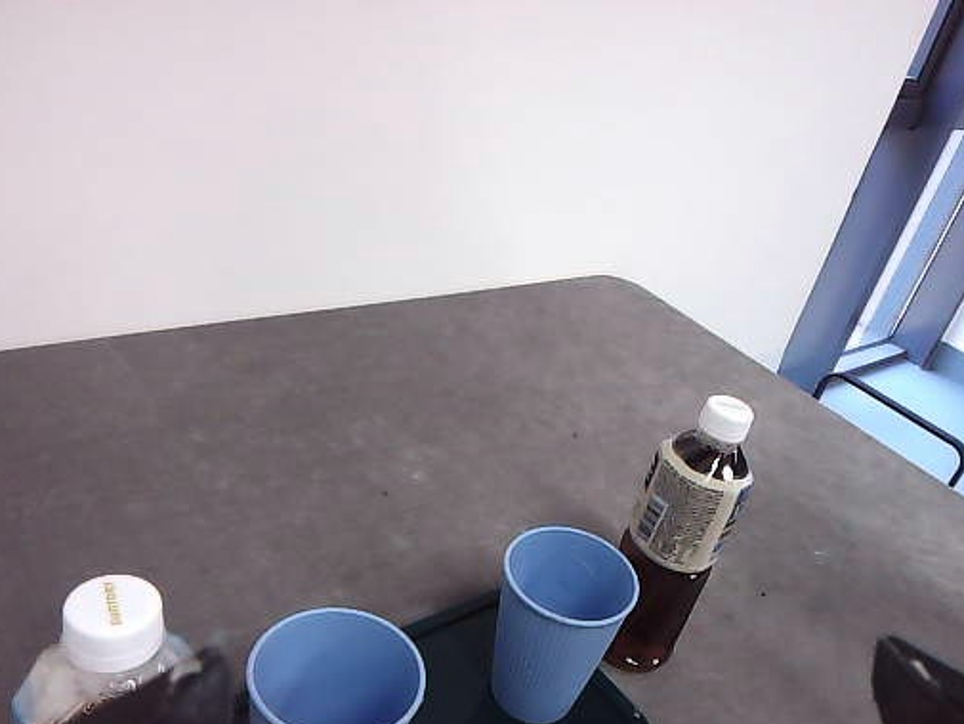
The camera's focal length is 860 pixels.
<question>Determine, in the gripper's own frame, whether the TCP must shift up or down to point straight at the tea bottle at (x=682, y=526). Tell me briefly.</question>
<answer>You'd move down.</answer>
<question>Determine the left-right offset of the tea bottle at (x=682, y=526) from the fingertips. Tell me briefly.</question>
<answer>Maybe 8.1 cm to the right.</answer>
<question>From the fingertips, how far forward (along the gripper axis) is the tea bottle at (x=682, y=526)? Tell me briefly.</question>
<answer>About 39.8 cm, forward only.</answer>
